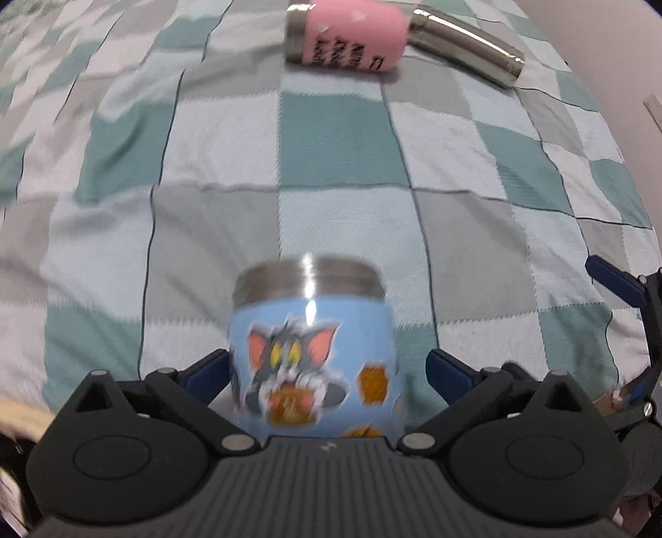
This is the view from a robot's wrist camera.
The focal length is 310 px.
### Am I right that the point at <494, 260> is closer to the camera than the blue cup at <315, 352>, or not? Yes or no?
No.

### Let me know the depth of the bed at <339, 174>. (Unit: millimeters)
Approx. 220 mm.

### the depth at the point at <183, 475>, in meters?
Approx. 0.045 m.

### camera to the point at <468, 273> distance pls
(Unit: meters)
Approx. 0.209 m.

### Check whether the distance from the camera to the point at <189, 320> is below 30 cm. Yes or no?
Yes.

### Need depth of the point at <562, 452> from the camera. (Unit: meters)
Approx. 0.044 m.

